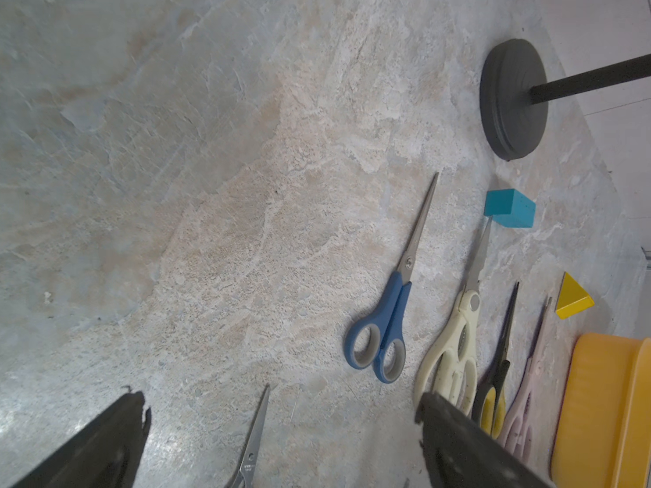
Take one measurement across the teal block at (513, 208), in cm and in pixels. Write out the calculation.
True span ~ 5.1 cm
Edges: (484, 204), (534, 211)
Apparent span = sqrt((534 - 484)**2 + (211 - 204)**2) = 50 px
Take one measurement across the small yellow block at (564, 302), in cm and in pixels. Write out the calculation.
True span ~ 4.5 cm
Edges: (556, 311), (581, 286)
Apparent span = sqrt((581 - 556)**2 + (311 - 286)**2) = 35 px
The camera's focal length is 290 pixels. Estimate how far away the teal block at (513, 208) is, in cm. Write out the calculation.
Depth = focal length * true span / apparent span = 290 * 5.1 / 50 = 29.6 cm
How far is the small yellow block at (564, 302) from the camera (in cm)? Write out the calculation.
Depth = focal length * true span / apparent span = 290 * 4.5 / 35 = 37.3 cm
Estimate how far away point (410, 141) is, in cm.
24.3
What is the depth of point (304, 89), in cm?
19.1
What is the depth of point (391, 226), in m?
0.237
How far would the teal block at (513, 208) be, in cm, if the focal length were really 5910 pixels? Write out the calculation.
Depth = focal length * true span / apparent span = 5910 * 5.1 / 50 = 602.8 cm
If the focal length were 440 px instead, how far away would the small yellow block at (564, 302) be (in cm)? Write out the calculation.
Depth = focal length * true span / apparent span = 440 * 4.5 / 35 = 56.6 cm
